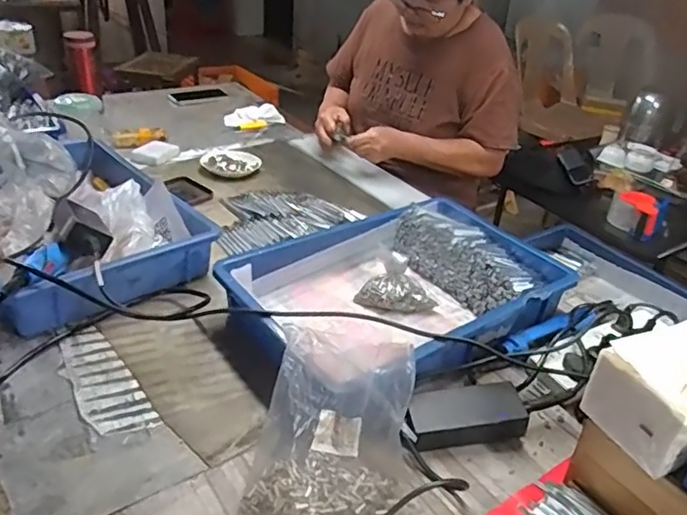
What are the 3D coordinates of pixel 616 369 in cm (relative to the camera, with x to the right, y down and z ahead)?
(24.4, 10.0, 51.5)

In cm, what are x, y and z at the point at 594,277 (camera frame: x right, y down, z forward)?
(52.1, 4.2, 119.5)

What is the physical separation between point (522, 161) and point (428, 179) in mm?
484

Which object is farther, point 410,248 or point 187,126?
point 187,126

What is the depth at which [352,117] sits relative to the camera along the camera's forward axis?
1.258 m

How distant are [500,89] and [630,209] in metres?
0.446

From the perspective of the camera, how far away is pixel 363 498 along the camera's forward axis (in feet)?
1.834

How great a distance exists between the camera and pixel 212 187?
3.612 feet

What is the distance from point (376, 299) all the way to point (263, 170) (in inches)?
19.20

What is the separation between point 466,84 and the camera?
1.118 metres

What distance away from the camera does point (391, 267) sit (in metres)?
0.828

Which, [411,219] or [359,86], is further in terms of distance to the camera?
[359,86]

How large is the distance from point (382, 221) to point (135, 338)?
0.396m

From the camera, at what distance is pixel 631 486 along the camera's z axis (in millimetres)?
523

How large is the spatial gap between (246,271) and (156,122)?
0.739 meters

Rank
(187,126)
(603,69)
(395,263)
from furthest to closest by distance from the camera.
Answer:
(603,69) > (187,126) > (395,263)

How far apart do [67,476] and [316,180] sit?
2.475 feet

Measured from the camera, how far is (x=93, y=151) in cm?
106.0

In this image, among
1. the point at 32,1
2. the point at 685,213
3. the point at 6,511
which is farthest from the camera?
the point at 32,1

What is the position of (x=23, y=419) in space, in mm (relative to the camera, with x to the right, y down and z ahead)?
(-331, 168, 626)

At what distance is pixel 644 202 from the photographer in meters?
1.288

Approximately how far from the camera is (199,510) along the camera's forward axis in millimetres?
554

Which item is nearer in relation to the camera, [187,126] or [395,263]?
[395,263]
